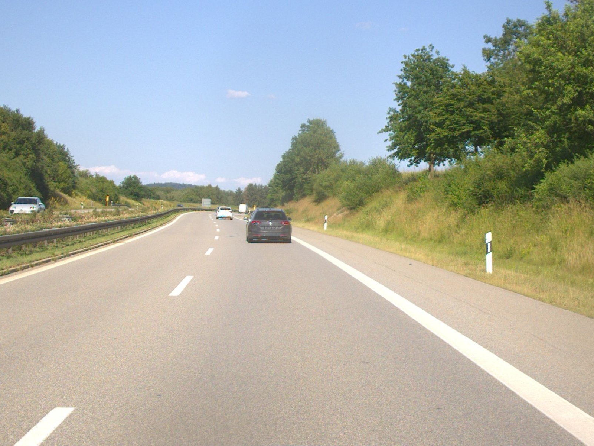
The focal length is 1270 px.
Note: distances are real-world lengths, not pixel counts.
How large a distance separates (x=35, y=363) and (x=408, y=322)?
590cm

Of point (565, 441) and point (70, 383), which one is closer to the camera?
point (565, 441)

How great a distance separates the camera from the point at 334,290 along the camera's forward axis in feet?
72.3

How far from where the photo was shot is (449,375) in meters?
11.4

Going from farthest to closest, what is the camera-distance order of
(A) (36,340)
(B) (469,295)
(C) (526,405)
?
(B) (469,295) → (A) (36,340) → (C) (526,405)

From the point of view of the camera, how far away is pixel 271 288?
22823 millimetres

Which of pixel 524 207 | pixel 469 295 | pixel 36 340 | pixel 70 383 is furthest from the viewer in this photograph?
pixel 524 207

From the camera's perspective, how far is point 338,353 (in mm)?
12898

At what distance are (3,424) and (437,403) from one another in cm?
325

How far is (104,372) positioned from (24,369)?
789 mm

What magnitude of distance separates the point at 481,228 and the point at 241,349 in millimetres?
40597

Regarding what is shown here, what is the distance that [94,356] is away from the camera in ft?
41.4

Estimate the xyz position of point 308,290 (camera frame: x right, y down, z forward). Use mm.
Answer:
(196, 1162, 22004)

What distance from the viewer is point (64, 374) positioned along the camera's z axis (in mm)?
11259

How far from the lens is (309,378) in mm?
11100

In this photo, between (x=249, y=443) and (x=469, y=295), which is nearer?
(x=249, y=443)

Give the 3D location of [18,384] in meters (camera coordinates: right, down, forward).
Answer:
(-2.32, 1.34, 10.58)

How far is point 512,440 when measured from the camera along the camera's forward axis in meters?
8.21

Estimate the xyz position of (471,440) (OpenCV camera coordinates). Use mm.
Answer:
(1121, 1385, 8178)

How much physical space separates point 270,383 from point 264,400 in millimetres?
865

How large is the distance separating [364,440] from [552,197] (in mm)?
35690

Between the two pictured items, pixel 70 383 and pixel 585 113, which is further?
pixel 585 113

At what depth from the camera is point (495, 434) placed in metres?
8.50
